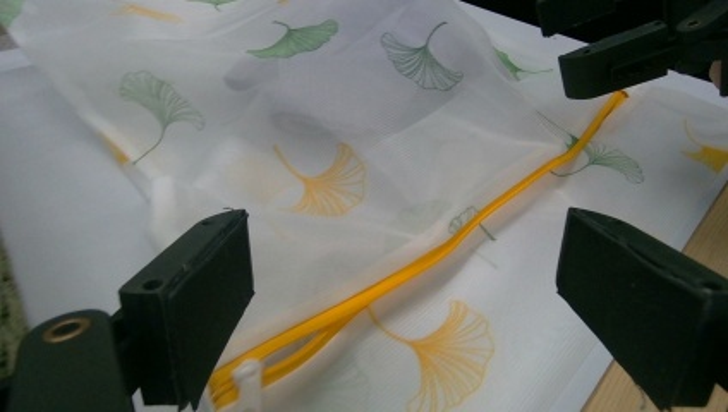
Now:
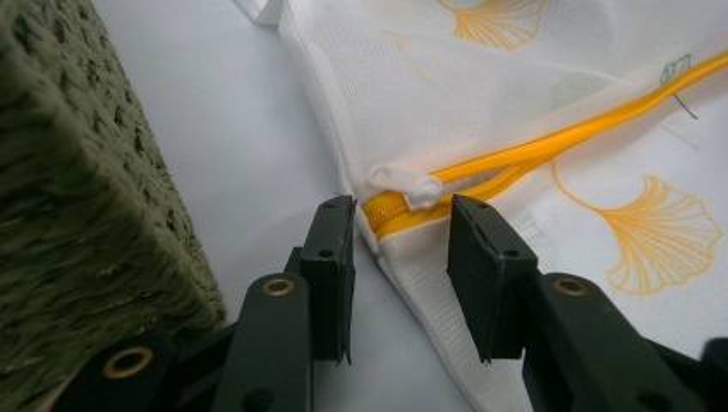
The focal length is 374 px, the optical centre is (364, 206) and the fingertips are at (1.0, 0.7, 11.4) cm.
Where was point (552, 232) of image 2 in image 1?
[368, 371]
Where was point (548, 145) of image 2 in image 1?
[352, 304]
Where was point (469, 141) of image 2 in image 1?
[289, 310]
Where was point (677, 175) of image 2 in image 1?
[476, 296]
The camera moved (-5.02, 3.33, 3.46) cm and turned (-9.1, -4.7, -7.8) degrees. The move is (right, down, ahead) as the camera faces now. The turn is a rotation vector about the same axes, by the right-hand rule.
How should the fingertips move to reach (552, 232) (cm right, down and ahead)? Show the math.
Same point in image 1: (368, 371)
Lens distortion: small
Corrected for the turn = (368, 371) rotated by (9.1, 4.7, 7.8) degrees = (380, 306)
Parallax in x = 380 - 552 = -172 px
Pixels from centre = 380 - 364 = 16 px
Depth = (focal length · move right - pixels from centre · move ahead) / parallax = (374 · (-5.02) - 16 · 3.46) / (-172) = (-1877.48 - 55.36) / (-172) = -1932.84 / (-172) = 11.2 cm
Right of the camera = (x - centre x) · depth / focal length = (552 - 364) · 11.2 / 374 = 5.6 cm
Down from the camera = (y - centre y) · depth / focal length = (232 - 206) · 11.2 / 374 = 0.8 cm
Offset = (right, down, depth) - fingertips = (5.6, 0.8, 11.2) - (1.0, 0.7, 11.4) = (4.6, 0.1, -0.2) cm
Between the fingers? maybe
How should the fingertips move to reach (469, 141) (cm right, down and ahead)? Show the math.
Same point in image 1: (289, 310)
Lens distortion: small
Corrected for the turn = (289, 310) rotated by (9.1, 4.7, 7.8) degrees = (313, 239)
Parallax in x = 313 - 469 = -156 px
Pixels from centre = 313 - 364 = -51 px
Depth = (focal length · move right - pixels from centre · move ahead) / parallax = (374 · (-5.02) - (-51) · 3.46) / (-156) = (-1877.48 - (-176.46)) / (-156) = -1701.02 / (-156) = 10.9 cm
Right of the camera = (x - centre x) · depth / focal length = (469 - 364) · 10.9 / 374 = 3.1 cm
Down from the camera = (y - centre y) · depth / focal length = (141 - 206) · 10.9 / 374 = -1.9 cm
Offset = (right, down, depth) - fingertips = (3.1, -1.9, 10.9) - (1.0, 0.7, 11.4) = (2.1, -2.6, -0.5) cm
Between the fingers? no
